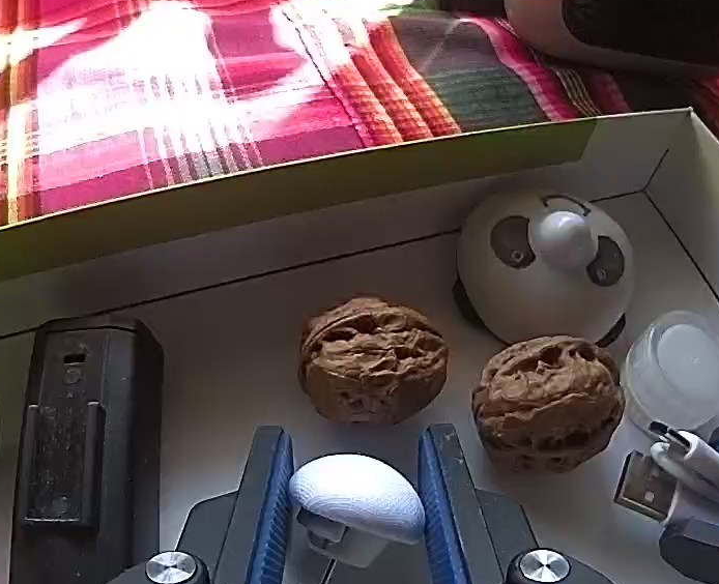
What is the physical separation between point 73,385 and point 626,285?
0.12 meters

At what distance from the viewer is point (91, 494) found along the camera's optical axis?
9.8cm

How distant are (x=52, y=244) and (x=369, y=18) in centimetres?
15.8

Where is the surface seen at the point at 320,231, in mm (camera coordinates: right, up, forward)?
(-9, 14, 147)

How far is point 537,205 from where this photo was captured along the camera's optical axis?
147 mm

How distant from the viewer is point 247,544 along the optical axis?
0.08m

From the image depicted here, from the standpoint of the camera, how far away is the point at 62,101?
18.4cm

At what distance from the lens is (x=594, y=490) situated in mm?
132

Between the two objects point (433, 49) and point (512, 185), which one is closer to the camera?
point (512, 185)

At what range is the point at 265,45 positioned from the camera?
211 millimetres

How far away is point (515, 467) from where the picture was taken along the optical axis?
124mm

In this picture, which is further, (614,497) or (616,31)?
(616,31)

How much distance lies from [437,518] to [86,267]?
8.8 centimetres

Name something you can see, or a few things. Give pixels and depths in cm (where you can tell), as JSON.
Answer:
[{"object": "coiled white USB cable", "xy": [695, 470]}, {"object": "small white mushroom-shaped knob", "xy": [358, 496], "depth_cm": 10.1}, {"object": "white dome toy", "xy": [545, 268], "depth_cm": 14.2}, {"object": "black block", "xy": [84, 429], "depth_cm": 10.5}, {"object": "clear tealight", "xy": [682, 372]}]

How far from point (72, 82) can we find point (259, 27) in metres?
0.07

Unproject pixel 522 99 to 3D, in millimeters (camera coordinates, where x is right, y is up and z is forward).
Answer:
(57, 66, 210)

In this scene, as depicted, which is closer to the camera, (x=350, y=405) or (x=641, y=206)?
(x=350, y=405)

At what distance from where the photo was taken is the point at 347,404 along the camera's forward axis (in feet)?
0.39
